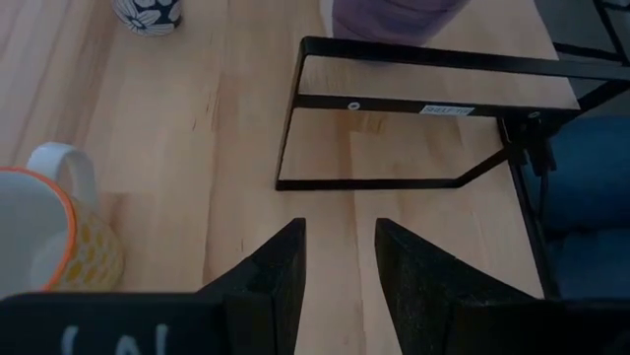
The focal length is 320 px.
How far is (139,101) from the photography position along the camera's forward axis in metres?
0.314

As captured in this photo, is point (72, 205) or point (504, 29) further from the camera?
point (504, 29)

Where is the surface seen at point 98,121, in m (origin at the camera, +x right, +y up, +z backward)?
(-0.206, 0.056, -0.298)

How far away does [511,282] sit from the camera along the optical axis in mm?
326

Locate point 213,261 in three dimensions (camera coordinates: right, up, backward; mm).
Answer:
(-91, -70, -276)

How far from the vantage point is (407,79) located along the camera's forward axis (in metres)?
0.190

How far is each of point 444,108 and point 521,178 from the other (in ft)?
0.791

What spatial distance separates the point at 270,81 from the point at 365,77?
19.3cm

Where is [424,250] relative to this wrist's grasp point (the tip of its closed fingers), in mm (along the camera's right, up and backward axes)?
(17, 2, 30)

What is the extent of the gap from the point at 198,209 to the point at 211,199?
0.047 ft

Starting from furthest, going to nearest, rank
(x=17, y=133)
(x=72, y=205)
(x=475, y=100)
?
(x=17, y=133), (x=475, y=100), (x=72, y=205)

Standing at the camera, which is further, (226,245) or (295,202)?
(295,202)

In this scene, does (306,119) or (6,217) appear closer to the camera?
(6,217)

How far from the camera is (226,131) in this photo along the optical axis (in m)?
0.322

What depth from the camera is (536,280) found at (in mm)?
332

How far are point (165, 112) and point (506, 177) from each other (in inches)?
15.07

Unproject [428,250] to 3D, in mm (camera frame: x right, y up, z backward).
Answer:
(28, -17, -80)

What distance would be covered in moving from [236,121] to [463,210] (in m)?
0.259

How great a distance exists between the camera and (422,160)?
358mm

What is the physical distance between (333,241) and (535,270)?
22.2cm

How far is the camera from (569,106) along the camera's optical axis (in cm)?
21.5

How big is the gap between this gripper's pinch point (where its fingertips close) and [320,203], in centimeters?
20.6

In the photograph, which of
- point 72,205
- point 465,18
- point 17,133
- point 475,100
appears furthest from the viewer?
point 17,133

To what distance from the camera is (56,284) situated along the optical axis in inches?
6.25

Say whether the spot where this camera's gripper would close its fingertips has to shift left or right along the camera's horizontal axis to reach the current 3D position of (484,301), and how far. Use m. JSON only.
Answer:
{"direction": "right", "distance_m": 0.020}

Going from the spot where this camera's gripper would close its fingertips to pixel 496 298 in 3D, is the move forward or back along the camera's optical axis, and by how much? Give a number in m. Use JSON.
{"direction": "back", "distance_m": 0.052}

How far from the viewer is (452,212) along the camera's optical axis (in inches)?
13.45
